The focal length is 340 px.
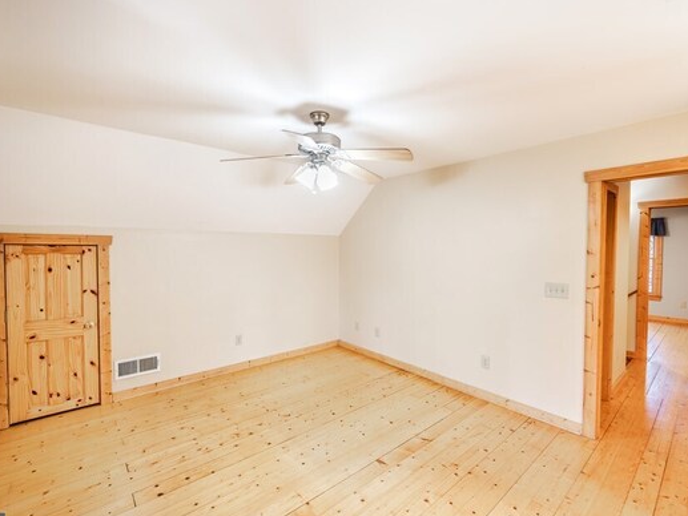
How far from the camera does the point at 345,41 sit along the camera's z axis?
1.54m

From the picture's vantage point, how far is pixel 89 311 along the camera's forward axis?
3305mm

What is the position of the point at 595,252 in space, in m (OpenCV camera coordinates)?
(1.98, -0.05, 2.69)

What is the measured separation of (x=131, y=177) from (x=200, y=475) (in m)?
2.50

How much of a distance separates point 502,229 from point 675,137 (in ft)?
4.35

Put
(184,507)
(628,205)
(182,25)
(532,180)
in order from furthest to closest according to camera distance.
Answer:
(628,205)
(532,180)
(184,507)
(182,25)

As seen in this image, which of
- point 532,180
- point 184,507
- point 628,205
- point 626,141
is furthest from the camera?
point 628,205

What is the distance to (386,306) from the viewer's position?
179 inches

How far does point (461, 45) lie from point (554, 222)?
199 centimetres

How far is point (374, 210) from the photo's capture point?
15.2ft

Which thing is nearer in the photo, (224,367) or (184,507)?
(184,507)

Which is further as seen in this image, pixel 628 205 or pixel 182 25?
pixel 628 205

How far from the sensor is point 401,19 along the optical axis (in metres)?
1.38

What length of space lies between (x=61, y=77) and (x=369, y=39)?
5.56ft

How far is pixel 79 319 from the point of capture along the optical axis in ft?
10.7

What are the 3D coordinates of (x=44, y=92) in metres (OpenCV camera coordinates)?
(-1.80, -0.99, 2.07)

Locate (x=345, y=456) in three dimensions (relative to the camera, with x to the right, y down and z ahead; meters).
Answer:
(0.01, 1.47, 2.55)

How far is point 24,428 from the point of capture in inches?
114

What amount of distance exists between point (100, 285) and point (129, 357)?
0.79 m

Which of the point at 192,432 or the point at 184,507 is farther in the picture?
the point at 192,432

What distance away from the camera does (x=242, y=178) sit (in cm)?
359

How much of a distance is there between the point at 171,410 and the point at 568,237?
12.7 feet

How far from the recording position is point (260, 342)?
4.50 m
